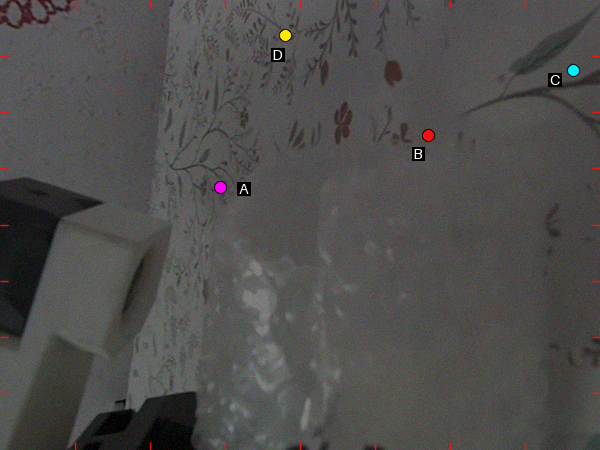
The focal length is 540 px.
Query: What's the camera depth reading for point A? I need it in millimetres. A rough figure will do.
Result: 386 millimeters
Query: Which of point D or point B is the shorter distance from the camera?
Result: Point B
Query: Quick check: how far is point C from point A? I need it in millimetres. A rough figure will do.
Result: 284 millimeters
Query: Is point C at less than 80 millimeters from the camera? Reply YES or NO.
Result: NO
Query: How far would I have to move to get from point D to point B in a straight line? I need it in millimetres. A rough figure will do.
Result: 143 millimeters
